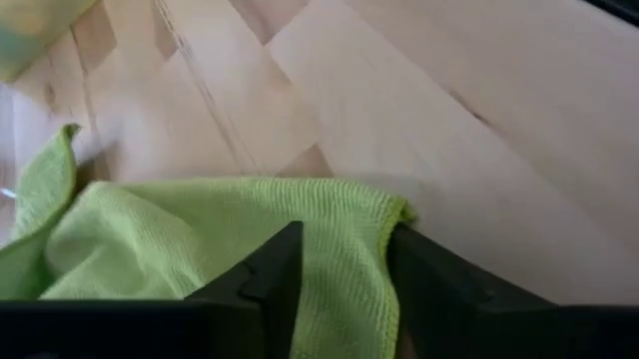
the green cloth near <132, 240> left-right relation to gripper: left
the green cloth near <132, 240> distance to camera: 14.1cm
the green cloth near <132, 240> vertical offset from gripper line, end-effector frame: down: 1.7cm
